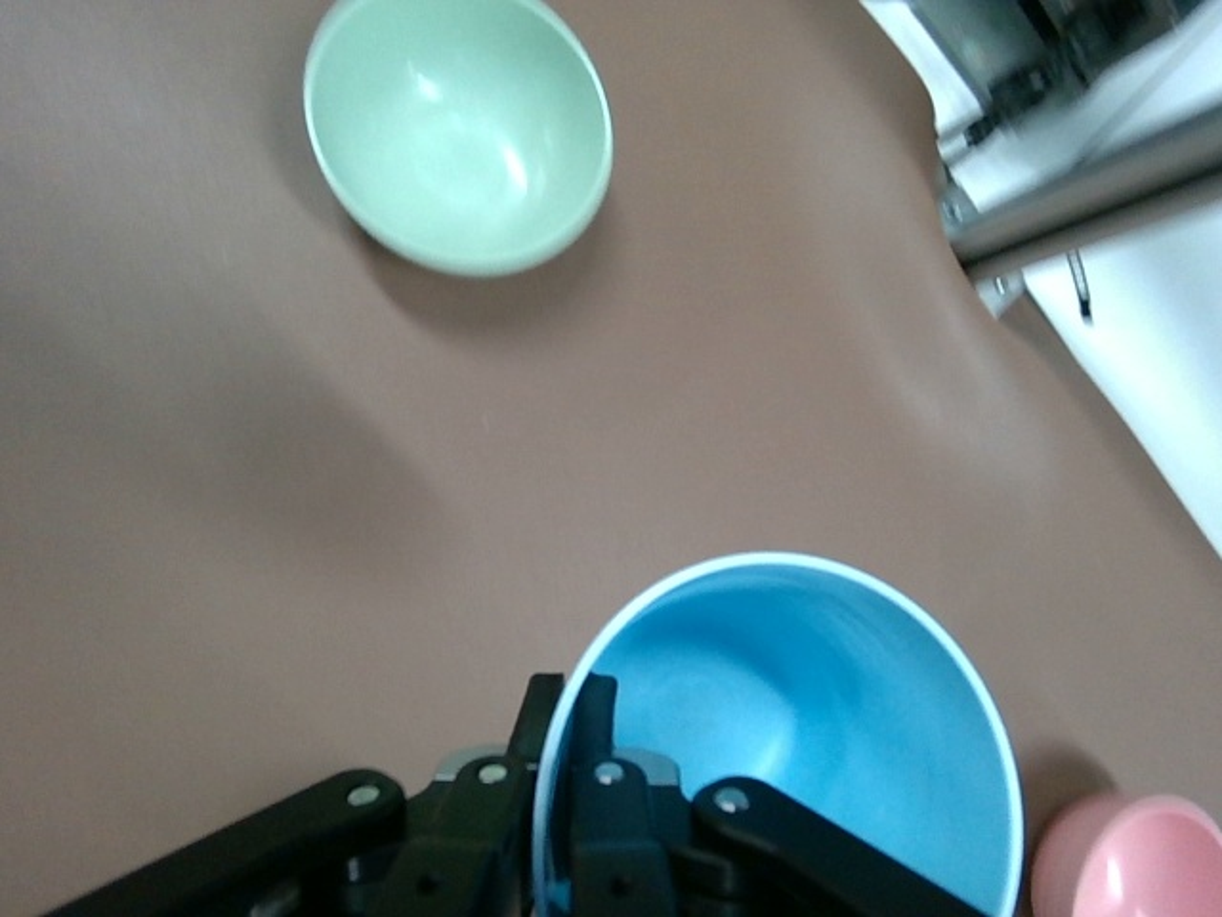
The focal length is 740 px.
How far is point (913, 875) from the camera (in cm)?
9.4
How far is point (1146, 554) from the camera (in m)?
0.508
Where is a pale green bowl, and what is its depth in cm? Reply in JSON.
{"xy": [461, 115], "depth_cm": 36.9}
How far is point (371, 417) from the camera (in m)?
0.359
